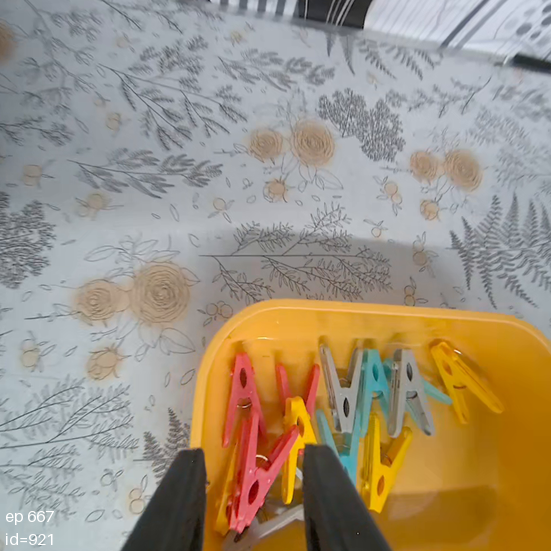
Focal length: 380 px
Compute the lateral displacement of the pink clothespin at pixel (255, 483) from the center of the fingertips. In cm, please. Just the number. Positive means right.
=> +0.6
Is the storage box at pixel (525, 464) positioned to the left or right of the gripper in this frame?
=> right
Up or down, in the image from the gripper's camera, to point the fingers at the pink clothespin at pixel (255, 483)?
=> down
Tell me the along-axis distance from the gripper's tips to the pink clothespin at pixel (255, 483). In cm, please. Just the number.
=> 8.3
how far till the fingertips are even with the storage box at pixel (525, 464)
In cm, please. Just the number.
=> 11.4
